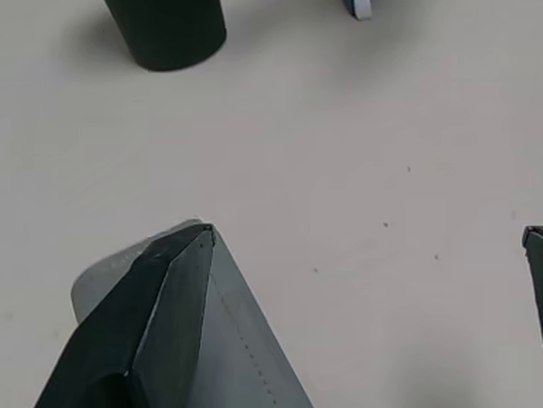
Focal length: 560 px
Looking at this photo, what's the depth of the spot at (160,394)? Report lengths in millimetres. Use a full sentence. Looking through the camera, the spot at (160,394) is about 89 millimetres away.
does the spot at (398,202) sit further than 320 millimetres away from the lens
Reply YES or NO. NO
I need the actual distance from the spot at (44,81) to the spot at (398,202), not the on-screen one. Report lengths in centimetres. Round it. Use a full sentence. The spot at (398,202) lies at a distance from the spot at (44,81) of about 24 centimetres.
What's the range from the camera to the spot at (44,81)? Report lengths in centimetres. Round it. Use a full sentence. In camera coordinates, the spot at (44,81) has a depth of 35 centimetres.
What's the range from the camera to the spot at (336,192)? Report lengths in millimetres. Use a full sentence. The depth of the spot at (336,192) is 243 millimetres.
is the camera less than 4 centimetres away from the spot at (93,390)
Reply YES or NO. NO
